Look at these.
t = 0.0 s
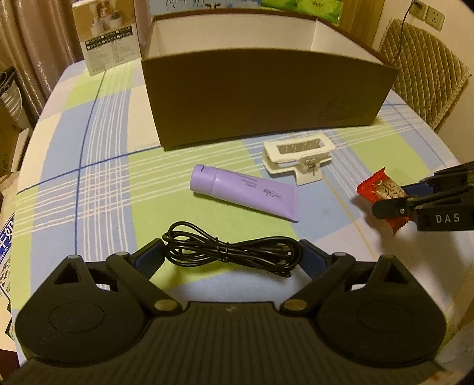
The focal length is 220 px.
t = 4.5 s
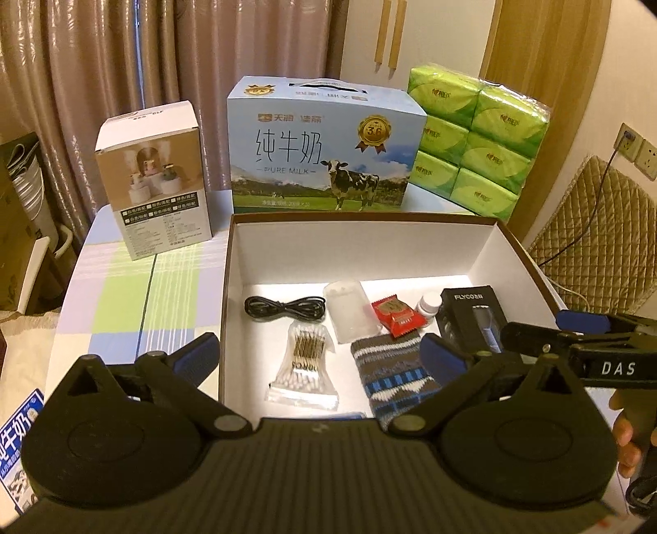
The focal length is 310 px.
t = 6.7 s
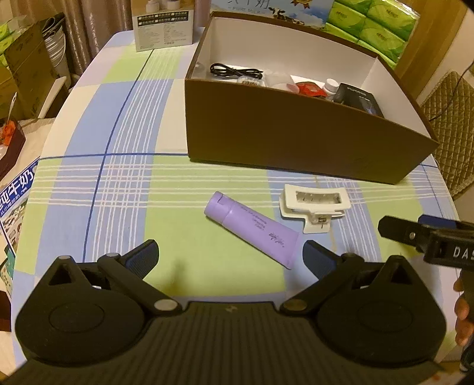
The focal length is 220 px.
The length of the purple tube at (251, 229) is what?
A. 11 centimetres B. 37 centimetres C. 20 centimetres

A

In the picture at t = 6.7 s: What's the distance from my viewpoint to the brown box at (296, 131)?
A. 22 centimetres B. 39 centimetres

A

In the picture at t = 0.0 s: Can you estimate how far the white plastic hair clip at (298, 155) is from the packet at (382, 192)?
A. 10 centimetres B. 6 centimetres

A

